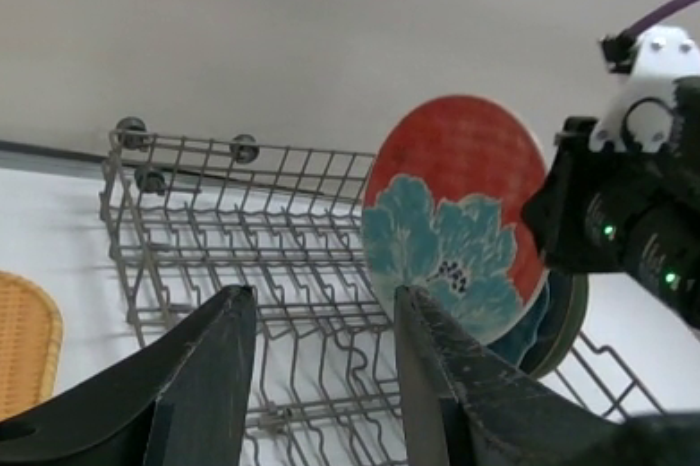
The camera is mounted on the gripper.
Compared with the jaws, is the teal flower at (448,246) on the left or the right?
Right

how far ahead along the gripper direction is the teal flower at (448,246)
27.2cm

